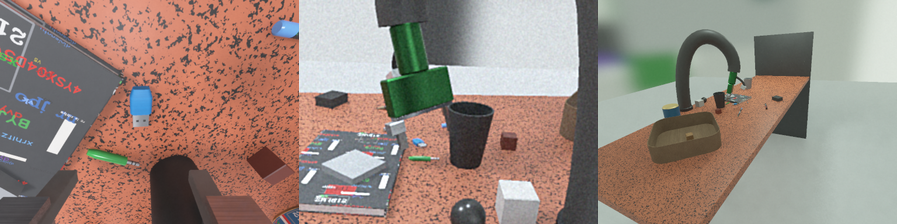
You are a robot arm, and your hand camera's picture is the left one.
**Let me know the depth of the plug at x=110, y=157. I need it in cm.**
12.6

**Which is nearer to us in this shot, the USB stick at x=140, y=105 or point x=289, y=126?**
USB stick at x=140, y=105

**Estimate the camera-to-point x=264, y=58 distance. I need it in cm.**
10.6

